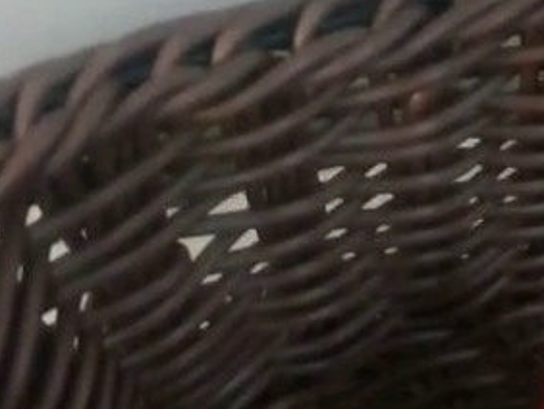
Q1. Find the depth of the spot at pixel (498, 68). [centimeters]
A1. 16.8

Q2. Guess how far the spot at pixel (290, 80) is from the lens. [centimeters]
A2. 15.6

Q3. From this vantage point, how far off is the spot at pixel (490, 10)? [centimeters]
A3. 16.4

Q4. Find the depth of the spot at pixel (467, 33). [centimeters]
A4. 16.3

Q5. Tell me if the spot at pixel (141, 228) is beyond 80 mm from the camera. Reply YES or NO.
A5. YES

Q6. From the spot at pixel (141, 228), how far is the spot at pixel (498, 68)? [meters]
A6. 0.055

